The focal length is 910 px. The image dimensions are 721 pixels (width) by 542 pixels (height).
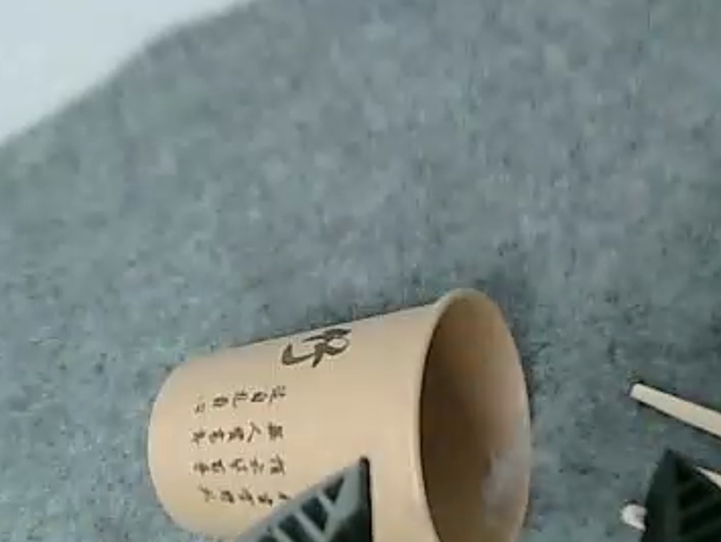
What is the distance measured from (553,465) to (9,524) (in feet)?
0.646

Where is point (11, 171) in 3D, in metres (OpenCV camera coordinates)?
(-0.145, -0.041, 0.404)

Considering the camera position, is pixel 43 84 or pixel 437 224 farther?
pixel 43 84

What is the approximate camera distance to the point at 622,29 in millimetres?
298

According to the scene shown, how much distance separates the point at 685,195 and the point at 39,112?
0.277m

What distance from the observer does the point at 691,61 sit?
0.927 feet

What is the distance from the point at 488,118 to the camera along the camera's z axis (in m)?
0.307

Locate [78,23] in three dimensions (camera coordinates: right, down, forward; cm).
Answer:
(-11.1, -9.7, 38.4)

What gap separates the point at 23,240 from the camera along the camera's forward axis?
1.258 ft

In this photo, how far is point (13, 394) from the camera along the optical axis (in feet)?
1.159

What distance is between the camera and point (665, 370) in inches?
9.78

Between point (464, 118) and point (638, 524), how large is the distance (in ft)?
0.481

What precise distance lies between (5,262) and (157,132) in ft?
0.265

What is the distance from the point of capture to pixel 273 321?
313 millimetres

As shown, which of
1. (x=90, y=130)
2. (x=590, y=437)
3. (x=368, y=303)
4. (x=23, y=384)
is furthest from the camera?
(x=90, y=130)

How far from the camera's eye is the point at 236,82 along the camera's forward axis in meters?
0.365

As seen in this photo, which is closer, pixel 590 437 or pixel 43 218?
pixel 590 437

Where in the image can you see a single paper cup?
(307, 439)
